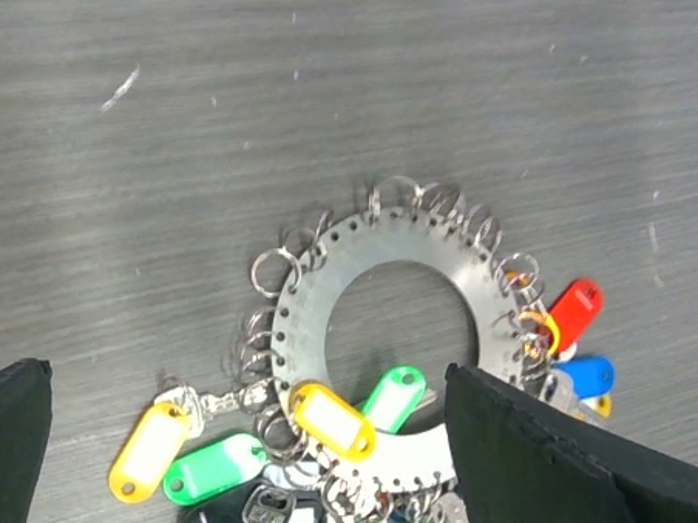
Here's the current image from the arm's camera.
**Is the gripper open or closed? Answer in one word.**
Open

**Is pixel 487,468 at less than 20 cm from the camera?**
Yes.

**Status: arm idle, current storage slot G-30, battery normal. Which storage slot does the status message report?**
The status message reports storage slot G-30.

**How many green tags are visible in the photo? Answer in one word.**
Two

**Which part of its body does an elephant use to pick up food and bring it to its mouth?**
An elephant uses its trunk to pick up food and bring it to its mouth.

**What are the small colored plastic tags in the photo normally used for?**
They are normally used for labeling keys so they can be told apart.

